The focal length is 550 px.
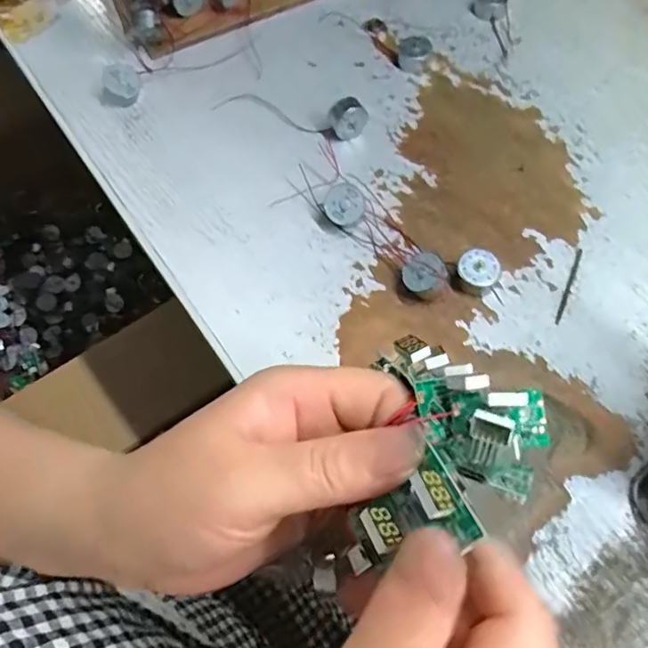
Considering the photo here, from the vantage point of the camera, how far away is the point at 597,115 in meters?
0.361

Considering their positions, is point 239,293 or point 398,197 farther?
point 398,197

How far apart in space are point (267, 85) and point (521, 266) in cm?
21.7

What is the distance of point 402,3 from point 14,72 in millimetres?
554

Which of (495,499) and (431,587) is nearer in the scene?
(431,587)

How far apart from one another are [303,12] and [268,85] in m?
0.081

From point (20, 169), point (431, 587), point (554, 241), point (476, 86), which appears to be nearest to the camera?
point (431, 587)

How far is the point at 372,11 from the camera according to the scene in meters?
0.414

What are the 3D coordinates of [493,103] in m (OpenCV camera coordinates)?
(0.117, -0.152, 0.377)

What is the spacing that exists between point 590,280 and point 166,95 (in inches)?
11.99

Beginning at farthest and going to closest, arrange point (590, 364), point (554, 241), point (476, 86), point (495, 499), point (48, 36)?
point (48, 36)
point (476, 86)
point (554, 241)
point (590, 364)
point (495, 499)

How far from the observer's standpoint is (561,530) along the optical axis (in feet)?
0.830

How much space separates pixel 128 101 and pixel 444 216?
0.230 metres

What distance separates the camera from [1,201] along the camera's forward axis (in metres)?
0.741

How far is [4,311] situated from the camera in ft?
2.268

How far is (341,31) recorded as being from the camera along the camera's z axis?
411mm

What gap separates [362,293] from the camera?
31.3 centimetres

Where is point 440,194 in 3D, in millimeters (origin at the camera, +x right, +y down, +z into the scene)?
(73, -81, 342)

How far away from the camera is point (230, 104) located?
14.87 inches

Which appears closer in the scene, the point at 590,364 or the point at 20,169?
the point at 590,364

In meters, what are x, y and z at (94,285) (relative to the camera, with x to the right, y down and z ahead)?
(-0.298, -0.050, 0.709)

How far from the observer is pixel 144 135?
14.60 inches

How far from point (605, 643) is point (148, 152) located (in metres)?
0.368
